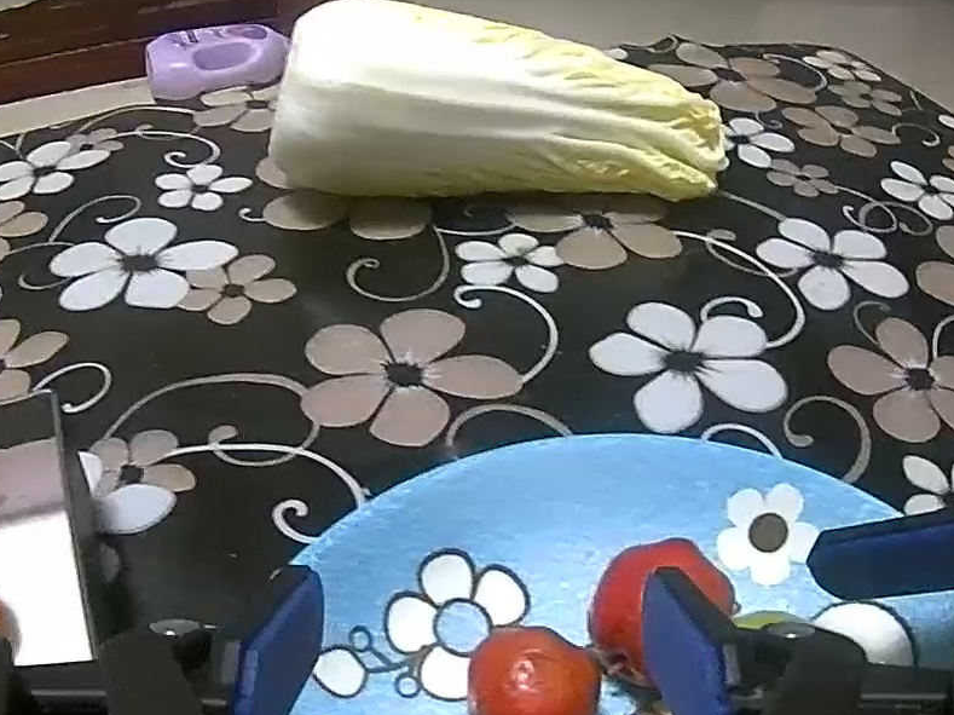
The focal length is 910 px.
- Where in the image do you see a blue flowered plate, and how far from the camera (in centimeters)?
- (x=583, y=486), 23.9 cm
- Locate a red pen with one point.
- I can't find the red pen in this picture.
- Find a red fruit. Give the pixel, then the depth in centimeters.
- (x=535, y=692), 18.5 cm
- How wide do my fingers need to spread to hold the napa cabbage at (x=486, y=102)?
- 7.6 cm, roughly.
